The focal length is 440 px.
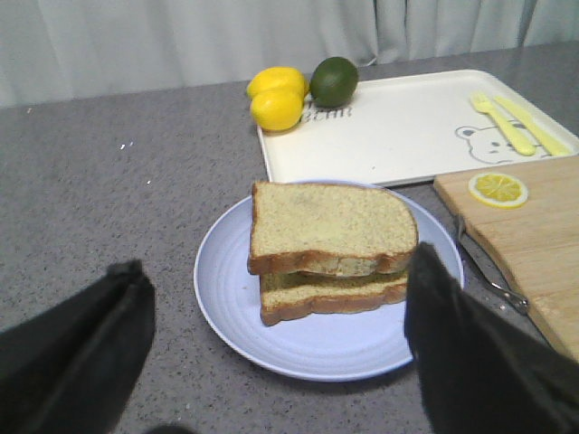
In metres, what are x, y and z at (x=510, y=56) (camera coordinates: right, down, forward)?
(0.391, -0.249, 0.793)

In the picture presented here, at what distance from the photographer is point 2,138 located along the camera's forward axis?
2.119 ft

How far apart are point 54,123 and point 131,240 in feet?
1.09

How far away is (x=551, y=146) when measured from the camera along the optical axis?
0.54m

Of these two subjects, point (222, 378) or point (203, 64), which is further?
point (203, 64)

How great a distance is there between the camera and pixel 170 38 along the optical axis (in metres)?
0.71

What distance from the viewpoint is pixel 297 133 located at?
609 millimetres

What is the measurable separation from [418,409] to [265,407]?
0.10 meters

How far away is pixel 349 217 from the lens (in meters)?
0.38

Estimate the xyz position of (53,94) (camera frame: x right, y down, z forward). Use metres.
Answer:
(-0.385, -0.167, 0.730)

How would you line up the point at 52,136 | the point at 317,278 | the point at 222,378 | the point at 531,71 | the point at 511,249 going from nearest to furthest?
the point at 222,378 < the point at 317,278 < the point at 511,249 < the point at 52,136 < the point at 531,71

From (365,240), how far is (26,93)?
2.097 ft

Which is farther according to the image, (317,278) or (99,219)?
(99,219)

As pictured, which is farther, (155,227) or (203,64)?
(203,64)

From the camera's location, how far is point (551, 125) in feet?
1.88

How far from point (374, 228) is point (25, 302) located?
1.027 ft

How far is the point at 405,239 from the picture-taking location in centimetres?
36.2

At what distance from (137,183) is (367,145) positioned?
11.48 inches

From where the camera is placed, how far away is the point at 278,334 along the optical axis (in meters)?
0.35

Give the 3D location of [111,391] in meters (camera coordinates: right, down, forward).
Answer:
(-0.034, 0.038, 0.086)

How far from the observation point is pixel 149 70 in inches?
28.83

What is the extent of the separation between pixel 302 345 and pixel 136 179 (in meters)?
0.31

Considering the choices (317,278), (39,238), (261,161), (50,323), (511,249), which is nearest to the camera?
(50,323)
